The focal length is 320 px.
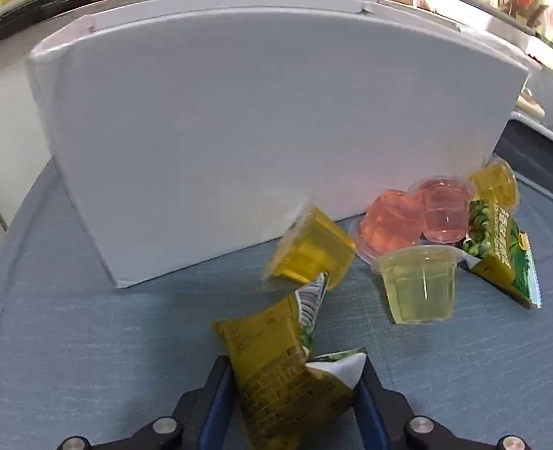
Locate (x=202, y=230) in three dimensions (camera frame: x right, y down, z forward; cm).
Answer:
(-3.5, 0.2, 14.8)

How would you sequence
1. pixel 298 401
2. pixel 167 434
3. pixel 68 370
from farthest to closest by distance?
1. pixel 68 370
2. pixel 298 401
3. pixel 167 434

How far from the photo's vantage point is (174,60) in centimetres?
9.1

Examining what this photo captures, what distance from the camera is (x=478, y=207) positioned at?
7.26 inches

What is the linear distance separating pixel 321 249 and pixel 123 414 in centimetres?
11.5

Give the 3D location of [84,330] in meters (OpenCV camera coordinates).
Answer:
(-0.095, 0.047, 0.130)

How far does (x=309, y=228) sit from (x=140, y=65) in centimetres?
9.7

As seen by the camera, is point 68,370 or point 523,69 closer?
point 68,370

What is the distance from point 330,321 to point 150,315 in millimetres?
86

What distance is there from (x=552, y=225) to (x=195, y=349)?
0.32 meters

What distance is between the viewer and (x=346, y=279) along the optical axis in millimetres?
162

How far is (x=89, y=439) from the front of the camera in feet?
0.31

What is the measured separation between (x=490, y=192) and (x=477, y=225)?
0.06 m

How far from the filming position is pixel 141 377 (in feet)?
0.39

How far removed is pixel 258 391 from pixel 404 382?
0.07m

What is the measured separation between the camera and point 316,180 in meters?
0.16

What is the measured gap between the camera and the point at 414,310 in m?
0.14

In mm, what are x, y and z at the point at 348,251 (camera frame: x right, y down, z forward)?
(35, 13, 151)

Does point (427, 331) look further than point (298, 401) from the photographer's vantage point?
Yes

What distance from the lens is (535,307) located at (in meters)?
0.15

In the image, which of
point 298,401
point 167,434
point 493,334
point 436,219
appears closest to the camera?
point 167,434

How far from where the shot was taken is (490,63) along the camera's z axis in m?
0.14
